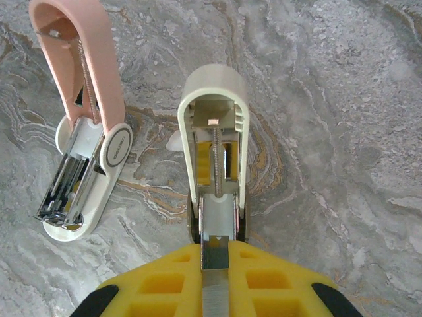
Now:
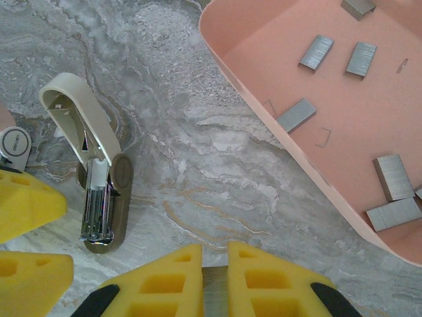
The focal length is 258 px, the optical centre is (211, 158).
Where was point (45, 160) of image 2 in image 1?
[147, 180]
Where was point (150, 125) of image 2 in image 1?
[318, 179]
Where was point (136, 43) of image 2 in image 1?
[309, 48]
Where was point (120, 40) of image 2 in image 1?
[286, 35]
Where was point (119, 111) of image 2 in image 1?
[272, 142]
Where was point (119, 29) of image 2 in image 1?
[286, 17]
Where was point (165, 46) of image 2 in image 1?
[354, 67]
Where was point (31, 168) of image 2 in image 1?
[126, 185]
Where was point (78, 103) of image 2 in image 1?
moved
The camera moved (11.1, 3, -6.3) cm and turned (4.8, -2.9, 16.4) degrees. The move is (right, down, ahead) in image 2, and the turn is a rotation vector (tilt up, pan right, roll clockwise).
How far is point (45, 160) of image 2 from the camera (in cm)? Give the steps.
Match in image 1: (147, 180)
Lens distortion: small
Corrected for the turn = (147, 180) rotated by (-4.8, 2.9, -16.4) degrees = (172, 217)
Shift in x = 172 - 45 = 127 px
Pixels from centre = 172 - 211 = -39 px
Depth = (focal length * move right - pixels from centre * move ahead) / shift = (258 * 11.1 - (-39) * (-6.3)) / 127 = (2863.8 - 245.7) / 127 = 2618.1 / 127 = 20.6 cm
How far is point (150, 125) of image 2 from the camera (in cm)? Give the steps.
Match in image 1: (318, 179)
Lens distortion: small
Corrected for the turn = (318, 179) rotated by (-4.8, 2.9, -16.4) degrees = (339, 167)
Shift in x = 339 - 150 = 189 px
Pixels from centre = 339 - 211 = 128 px
Depth = (focal length * move right - pixels from centre * move ahead) / shift = (258 * 11.1 - 128 * (-6.3)) / 189 = (2863.8 - (-806.4)) / 189 = 3670.2 / 189 = 19.4 cm
